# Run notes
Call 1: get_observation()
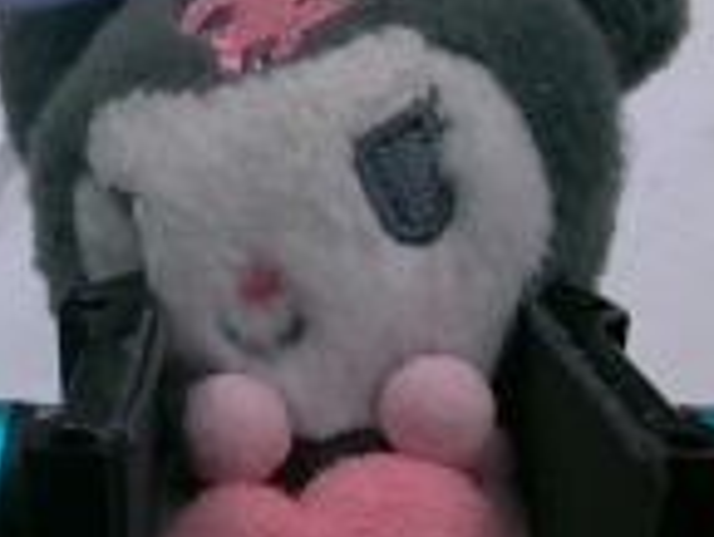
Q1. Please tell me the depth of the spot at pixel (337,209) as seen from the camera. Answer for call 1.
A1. 9.1 centimetres

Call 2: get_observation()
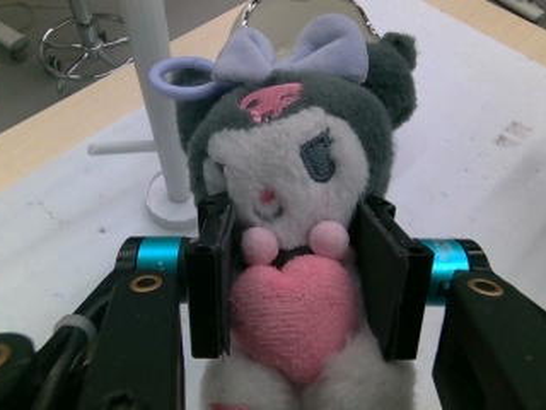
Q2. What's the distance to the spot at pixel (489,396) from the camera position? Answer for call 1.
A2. 9.4 centimetres

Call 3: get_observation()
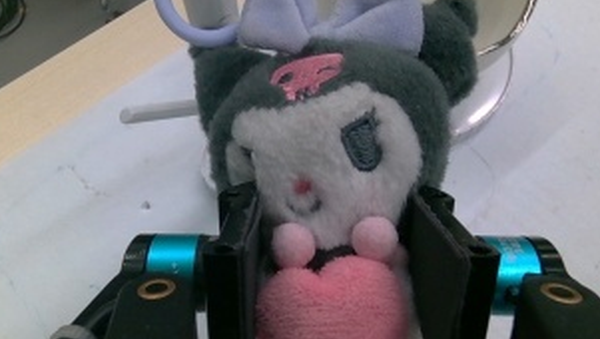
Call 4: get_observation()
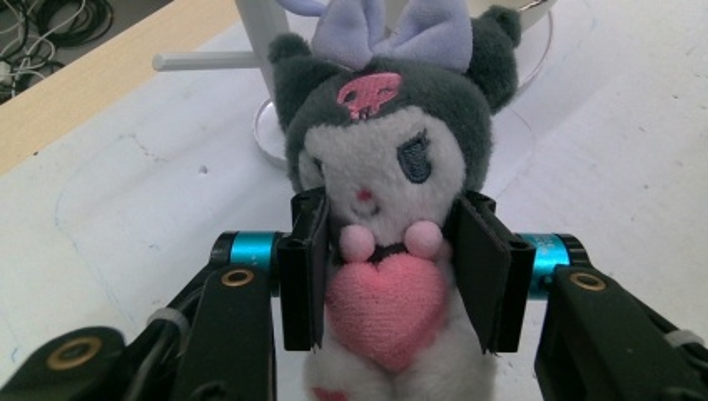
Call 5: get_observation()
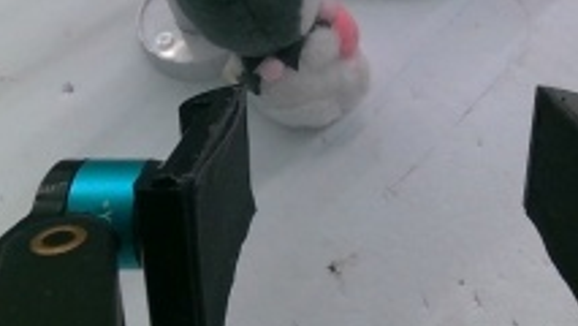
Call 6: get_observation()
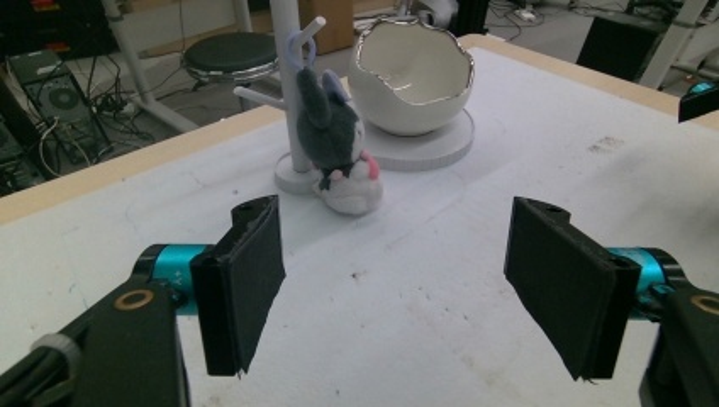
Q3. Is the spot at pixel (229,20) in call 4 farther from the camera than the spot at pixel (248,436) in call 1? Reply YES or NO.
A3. YES

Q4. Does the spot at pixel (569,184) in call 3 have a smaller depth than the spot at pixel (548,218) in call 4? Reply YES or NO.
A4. NO

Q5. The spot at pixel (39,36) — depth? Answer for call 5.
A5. 30.5 centimetres

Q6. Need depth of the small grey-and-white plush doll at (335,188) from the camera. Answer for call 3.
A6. 9.1 centimetres

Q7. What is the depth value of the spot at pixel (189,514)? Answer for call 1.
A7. 8.6 centimetres

